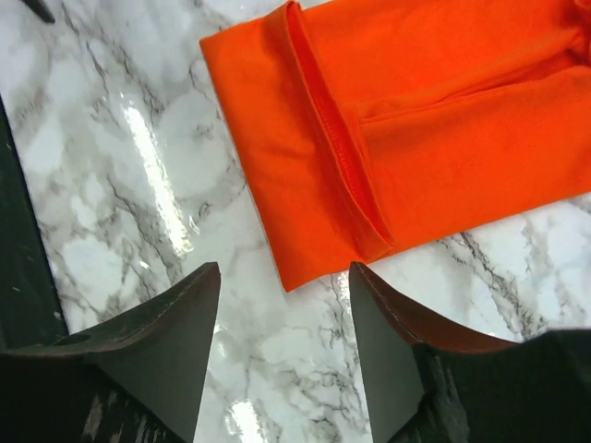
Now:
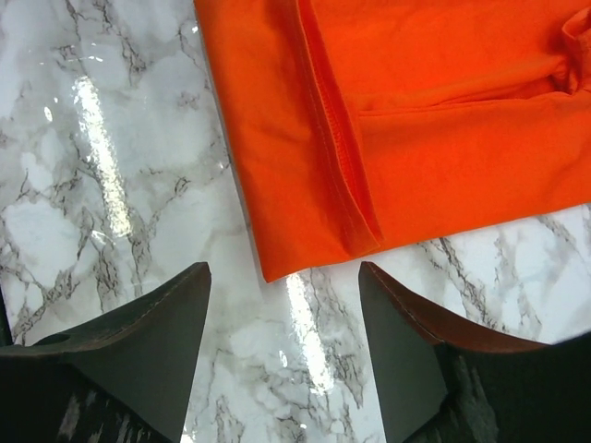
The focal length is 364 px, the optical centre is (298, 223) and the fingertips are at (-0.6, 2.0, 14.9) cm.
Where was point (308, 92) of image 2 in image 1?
[307, 109]
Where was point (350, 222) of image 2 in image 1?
[359, 228]
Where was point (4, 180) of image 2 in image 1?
[58, 222]
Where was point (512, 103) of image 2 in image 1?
[524, 87]
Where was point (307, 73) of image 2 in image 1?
[303, 92]
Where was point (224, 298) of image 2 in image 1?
[252, 309]
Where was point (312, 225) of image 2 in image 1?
[325, 234]
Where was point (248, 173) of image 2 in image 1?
[260, 192]
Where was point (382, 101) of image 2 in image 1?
[384, 105]
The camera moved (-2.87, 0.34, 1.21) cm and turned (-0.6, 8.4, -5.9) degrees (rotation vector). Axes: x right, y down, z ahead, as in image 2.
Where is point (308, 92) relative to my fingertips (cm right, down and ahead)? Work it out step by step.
Same point in image 1: (307, 109)
Lens distortion: small
Corrected for the turn = (307, 109) rotated by (0.6, -8.4, 5.9) degrees = (265, 103)
Shift in x = 265 - 308 = -43 px
Pixels from centre = 265 - 298 = -33 px
Depth = (focal length · move right - pixels from centre · move ahead) / shift = (364 · (-2.87) - (-33) · 1.21) / (-43) = (-1044.68 - (-39.93)) / (-43) = -1004.75 / (-43) = 23.4 cm
Right of the camera = (x - centre x) · depth / focal length = (308 - 298) · 23.4 / 364 = 0.6 cm
Down from the camera = (y - centre y) · depth / focal length = (92 - 223) · 23.4 / 364 = -8.4 cm
Offset = (right, down, depth) - fingertips = (0.6, -8.4, 23.4) - (-0.6, 2.0, 14.9) = (1.2, -10.4, 8.5) cm
Between the fingers? no
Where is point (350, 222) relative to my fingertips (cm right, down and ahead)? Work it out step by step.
Same point in image 1: (359, 228)
Lens distortion: small
Corrected for the turn = (359, 228) rotated by (0.6, -8.4, 5.9) degrees = (305, 228)
Shift in x = 305 - 350 = -45 px
Pixels from centre = 305 - 298 = 7 px
Depth = (focal length · move right - pixels from centre · move ahead) / shift = (364 · (-2.87) - 7 · 1.21) / (-45) = (-1044.68 - 8.47) / (-45) = -1053.15 / (-45) = 23.4 cm
Right of the camera = (x - centre x) · depth / focal length = (350 - 298) · 23.4 / 364 = 3.3 cm
Down from the camera = (y - centre y) · depth / focal length = (222 - 223) · 23.4 / 364 = -0.1 cm
Offset = (right, down, depth) - fingertips = (3.3, -0.1, 23.4) - (-0.6, 2.0, 14.9) = (3.9, -2.1, 8.5) cm
Between the fingers? no
